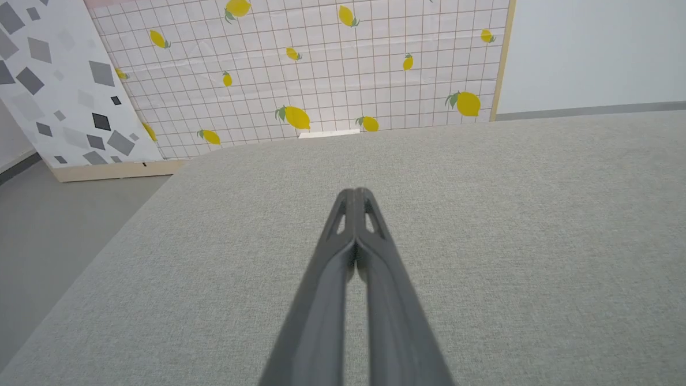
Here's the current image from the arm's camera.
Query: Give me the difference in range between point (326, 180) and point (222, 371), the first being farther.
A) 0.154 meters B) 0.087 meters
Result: A
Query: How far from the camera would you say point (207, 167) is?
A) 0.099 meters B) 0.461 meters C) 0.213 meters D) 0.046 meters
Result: B
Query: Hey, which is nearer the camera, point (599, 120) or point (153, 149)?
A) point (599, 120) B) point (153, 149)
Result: A
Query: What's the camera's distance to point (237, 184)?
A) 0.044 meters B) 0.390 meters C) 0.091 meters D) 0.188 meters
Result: B
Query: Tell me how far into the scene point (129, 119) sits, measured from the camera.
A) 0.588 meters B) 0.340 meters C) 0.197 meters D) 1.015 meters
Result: D
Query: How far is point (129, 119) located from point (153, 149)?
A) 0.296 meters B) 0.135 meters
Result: B
